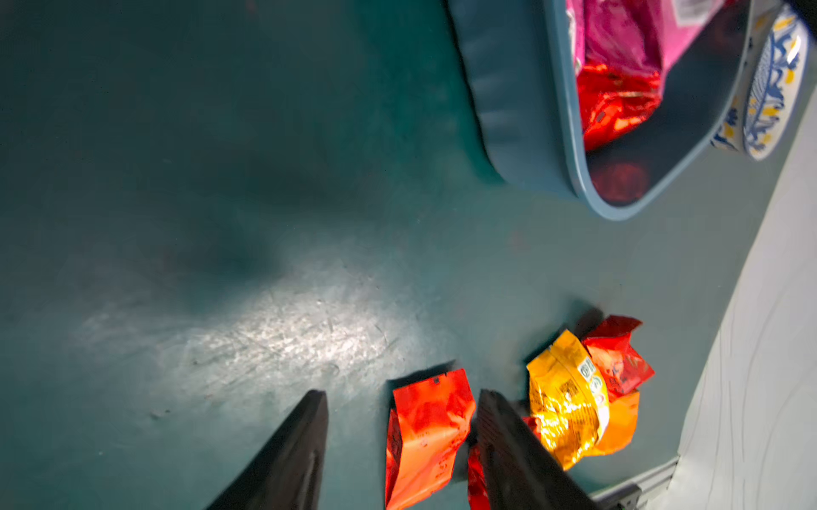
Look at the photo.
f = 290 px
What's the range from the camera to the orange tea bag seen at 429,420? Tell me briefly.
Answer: 17.2 centimetres.
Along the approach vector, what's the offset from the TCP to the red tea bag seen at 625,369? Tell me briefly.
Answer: About 12.4 centimetres along the axis.
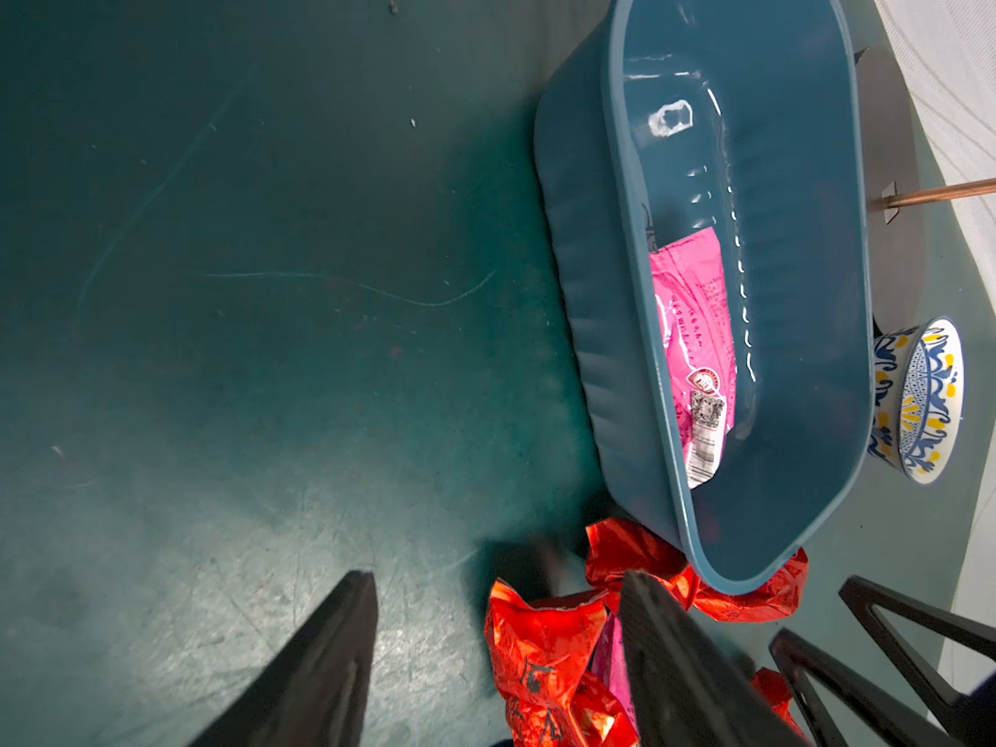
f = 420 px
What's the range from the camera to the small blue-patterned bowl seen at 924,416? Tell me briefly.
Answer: 34.9 centimetres.
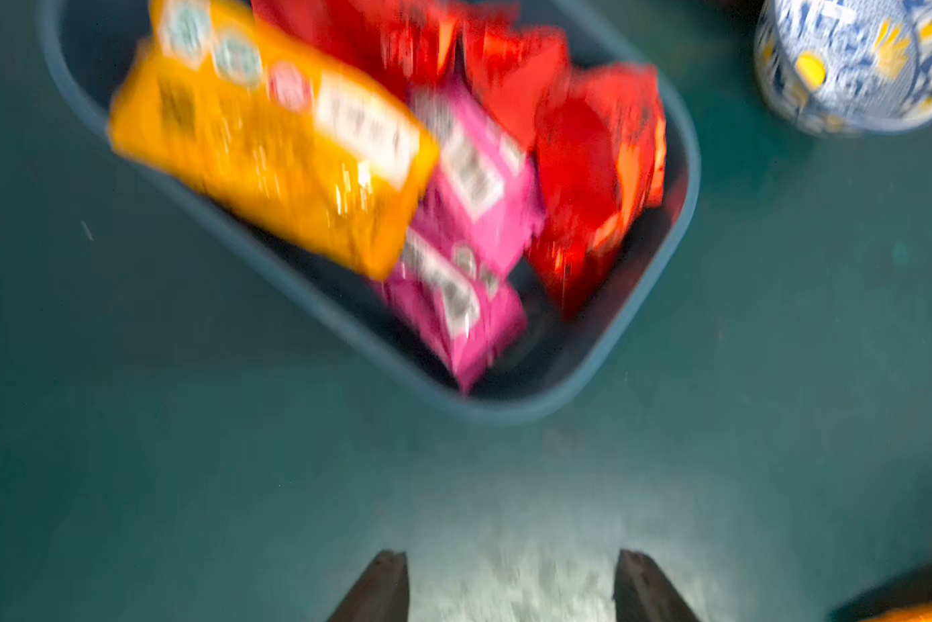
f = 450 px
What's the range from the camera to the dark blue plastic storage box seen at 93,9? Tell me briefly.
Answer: 16.6 centimetres.
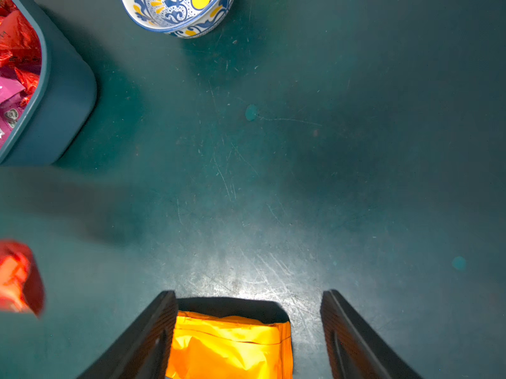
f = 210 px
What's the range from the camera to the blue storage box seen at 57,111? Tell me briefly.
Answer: 23.4 centimetres.
